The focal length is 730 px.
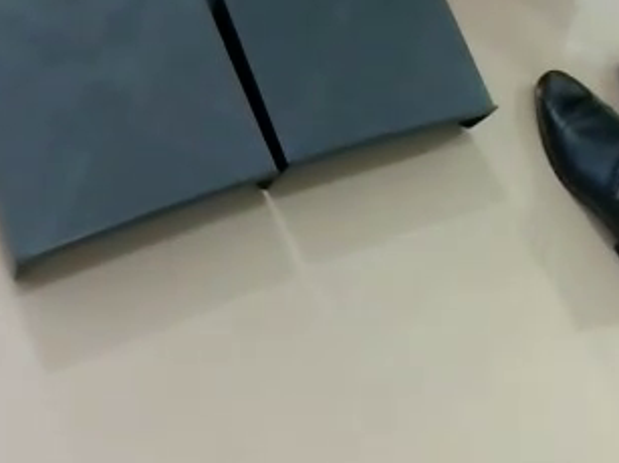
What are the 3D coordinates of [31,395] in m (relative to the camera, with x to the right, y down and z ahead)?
(-0.211, 0.118, 0.514)

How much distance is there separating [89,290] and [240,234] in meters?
0.134

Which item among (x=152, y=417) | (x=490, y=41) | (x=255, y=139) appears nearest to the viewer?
(x=152, y=417)

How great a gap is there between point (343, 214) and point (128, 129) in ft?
0.664

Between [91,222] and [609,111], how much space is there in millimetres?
519

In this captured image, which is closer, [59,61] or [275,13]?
[59,61]

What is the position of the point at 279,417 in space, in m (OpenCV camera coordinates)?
(-0.024, 0.140, 0.541)

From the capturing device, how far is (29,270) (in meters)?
0.540

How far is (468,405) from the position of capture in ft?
1.880

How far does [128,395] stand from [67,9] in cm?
31.1

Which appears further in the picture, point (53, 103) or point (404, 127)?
point (404, 127)

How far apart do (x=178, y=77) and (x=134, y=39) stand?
5.0 cm

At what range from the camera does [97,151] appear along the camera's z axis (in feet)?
1.758

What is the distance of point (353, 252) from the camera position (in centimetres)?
62.3

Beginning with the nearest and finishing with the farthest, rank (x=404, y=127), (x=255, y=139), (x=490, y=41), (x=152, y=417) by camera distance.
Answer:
(x=152, y=417), (x=255, y=139), (x=404, y=127), (x=490, y=41)

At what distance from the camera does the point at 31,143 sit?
20.59 inches

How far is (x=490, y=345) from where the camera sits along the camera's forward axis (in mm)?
605

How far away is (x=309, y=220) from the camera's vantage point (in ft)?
2.066

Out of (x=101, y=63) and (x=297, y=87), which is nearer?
(x=101, y=63)

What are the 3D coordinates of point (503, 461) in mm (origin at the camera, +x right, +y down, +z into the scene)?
(155, 185, 554)

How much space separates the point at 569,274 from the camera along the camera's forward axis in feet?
2.152

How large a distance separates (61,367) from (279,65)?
0.297m

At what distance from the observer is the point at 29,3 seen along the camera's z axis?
55.1 centimetres
